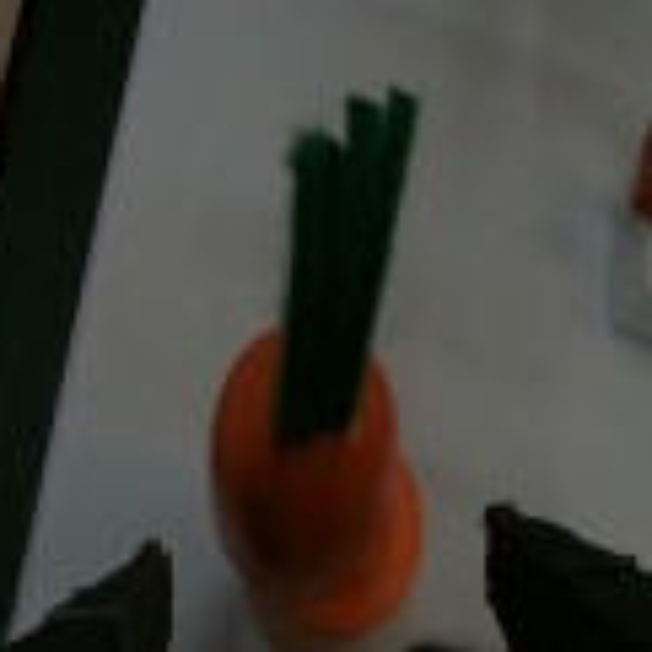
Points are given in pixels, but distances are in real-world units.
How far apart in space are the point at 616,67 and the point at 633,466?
0.351 feet

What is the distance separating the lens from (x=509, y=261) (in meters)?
0.26

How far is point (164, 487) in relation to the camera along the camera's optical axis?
216 mm

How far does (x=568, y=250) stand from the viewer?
27.0cm

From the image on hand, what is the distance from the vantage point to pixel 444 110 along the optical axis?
27.3 cm

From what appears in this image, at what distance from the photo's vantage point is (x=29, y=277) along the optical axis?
22.6 cm

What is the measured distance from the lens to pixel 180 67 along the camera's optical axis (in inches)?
9.98

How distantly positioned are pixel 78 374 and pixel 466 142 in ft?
0.43

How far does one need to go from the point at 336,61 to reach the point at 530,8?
0.07 metres

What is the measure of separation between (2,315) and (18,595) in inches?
2.20

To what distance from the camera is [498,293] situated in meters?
0.26

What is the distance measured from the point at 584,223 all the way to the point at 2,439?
0.18 m

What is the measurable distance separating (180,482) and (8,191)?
0.08 metres

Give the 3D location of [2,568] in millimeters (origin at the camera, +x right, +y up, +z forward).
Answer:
(-79, -45, 203)

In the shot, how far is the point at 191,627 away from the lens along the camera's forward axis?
20.8cm

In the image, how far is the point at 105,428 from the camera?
217 millimetres

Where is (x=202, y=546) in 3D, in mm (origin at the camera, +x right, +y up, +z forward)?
(-32, -43, 214)

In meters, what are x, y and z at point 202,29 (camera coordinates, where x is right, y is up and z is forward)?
(-0.037, 0.066, 0.259)
